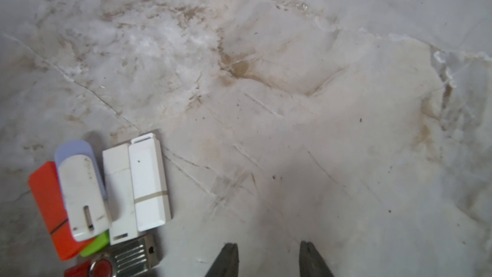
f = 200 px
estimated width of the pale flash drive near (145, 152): 0.020 m
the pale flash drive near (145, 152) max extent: 0.056 m
